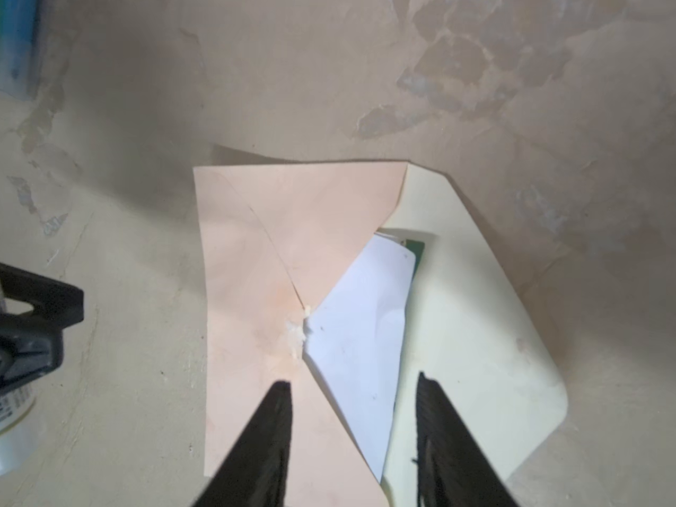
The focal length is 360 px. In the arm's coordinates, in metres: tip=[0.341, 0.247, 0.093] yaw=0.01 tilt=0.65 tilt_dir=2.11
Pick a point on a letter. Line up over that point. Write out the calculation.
Letter: pixel (358, 339)
Spot straight below the gripper: (407, 336)
Offset right in the picture ≈ -0.023 m
Offset up in the picture ≈ -0.004 m
Picture right, in the arm's axes = (cos(yaw), sin(yaw)) = (cos(0.01), sin(0.01)) = (1.000, 0.010)
Picture up, in the arm's axes = (-sin(yaw), cos(yaw)) = (-0.010, 1.000)
Move = offset right · picture right + offset up · picture up = -0.023 · (1.000, 0.010) + (-0.004) · (-0.010, 1.000) = (-0.023, -0.004) m
Goal = tip + move = (0.341, 0.247) + (-0.023, -0.004) = (0.318, 0.243) m
Length of the move = √((-0.023)² + (-0.004)²) = 0.023 m
Lined up before the move (within 0.02 m)? 0.023 ≥ 0.02, so no
